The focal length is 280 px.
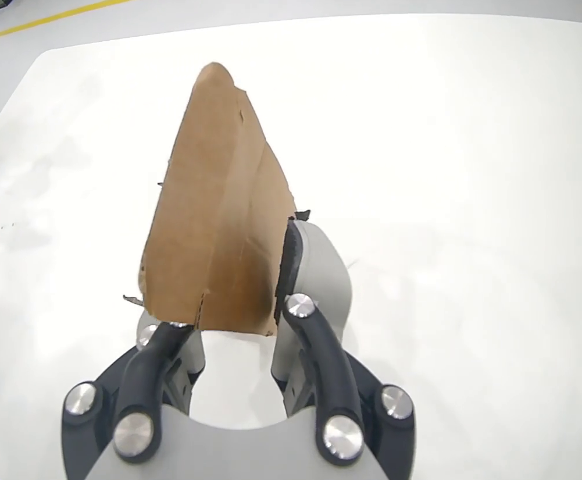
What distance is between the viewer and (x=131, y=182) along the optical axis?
0.306 metres

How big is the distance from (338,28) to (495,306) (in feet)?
1.079

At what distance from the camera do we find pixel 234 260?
9.5 cm

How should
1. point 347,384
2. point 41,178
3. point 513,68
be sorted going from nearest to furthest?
1. point 347,384
2. point 513,68
3. point 41,178

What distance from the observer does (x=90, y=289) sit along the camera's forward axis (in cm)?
26.8

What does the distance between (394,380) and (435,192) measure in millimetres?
150

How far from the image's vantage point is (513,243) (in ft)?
0.715

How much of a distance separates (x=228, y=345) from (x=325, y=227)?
13.1 cm

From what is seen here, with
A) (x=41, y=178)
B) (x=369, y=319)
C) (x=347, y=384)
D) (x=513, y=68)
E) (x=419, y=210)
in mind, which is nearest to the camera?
(x=347, y=384)

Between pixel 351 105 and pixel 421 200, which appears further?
pixel 351 105

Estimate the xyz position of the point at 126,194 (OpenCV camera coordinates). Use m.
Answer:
(-0.193, -0.054, 0.302)

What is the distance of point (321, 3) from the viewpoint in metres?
1.283

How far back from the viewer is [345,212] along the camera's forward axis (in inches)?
9.85

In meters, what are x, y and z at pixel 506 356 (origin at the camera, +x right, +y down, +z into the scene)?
(0.144, 0.077, 0.194)

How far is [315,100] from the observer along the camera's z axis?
0.297 meters

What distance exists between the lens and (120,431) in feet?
0.171

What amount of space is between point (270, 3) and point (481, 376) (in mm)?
1724

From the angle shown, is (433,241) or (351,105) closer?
(433,241)

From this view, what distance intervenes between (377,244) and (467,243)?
0.213ft

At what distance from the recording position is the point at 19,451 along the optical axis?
0.219m

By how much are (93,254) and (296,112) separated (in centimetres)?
27.2

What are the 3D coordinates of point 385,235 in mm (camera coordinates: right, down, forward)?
(75, -4, 237)

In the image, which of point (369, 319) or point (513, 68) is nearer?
point (369, 319)
